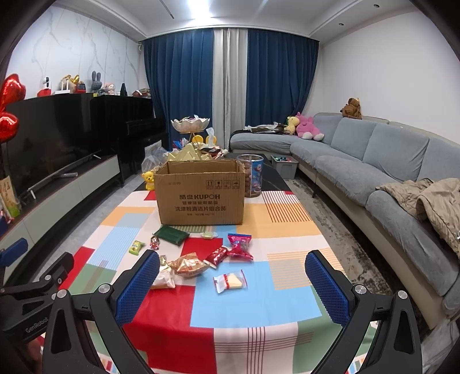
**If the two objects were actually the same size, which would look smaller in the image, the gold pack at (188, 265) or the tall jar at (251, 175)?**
the tall jar

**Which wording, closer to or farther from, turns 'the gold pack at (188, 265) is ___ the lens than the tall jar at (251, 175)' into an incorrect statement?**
farther from

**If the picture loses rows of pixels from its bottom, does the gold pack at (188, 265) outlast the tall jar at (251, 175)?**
no

